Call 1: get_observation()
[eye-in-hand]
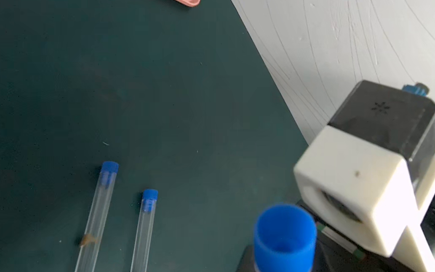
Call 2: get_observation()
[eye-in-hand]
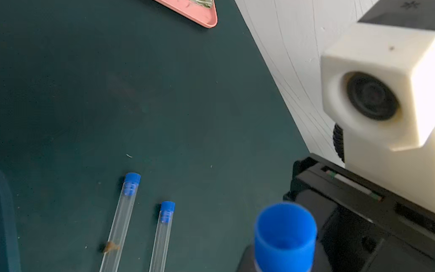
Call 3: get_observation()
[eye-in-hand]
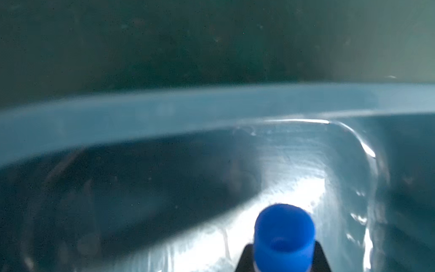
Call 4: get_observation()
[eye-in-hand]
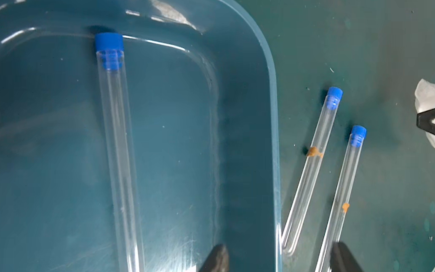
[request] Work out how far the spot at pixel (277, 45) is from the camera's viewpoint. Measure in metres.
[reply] 0.258 metres.
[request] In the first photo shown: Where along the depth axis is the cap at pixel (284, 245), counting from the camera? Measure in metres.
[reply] 0.067 metres.
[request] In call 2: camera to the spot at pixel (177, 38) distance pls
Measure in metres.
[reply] 0.479 metres.
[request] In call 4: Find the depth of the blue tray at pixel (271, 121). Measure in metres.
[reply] 0.174 metres.
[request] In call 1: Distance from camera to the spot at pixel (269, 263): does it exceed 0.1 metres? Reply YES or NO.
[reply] NO.
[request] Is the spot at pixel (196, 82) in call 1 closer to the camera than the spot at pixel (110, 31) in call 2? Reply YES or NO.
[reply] NO.
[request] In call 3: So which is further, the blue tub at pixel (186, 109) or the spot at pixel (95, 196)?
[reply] The spot at pixel (95, 196).
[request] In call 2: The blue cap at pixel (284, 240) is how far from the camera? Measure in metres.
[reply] 0.067 metres.
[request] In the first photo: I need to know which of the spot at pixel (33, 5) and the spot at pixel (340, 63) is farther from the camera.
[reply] The spot at pixel (340, 63).
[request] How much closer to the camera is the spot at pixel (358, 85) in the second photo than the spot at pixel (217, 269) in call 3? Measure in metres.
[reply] 0.043 metres.
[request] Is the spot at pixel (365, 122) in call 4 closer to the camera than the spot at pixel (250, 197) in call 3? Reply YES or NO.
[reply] NO.
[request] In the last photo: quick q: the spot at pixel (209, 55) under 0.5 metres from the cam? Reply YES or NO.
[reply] YES.
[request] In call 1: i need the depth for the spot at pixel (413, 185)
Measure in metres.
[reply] 0.086 metres.
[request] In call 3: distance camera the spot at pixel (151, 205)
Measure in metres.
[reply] 0.109 metres.
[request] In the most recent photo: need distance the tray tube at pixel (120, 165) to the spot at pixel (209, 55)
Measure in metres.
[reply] 0.092 metres.
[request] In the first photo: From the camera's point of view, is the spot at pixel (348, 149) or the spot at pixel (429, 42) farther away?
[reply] The spot at pixel (429, 42).
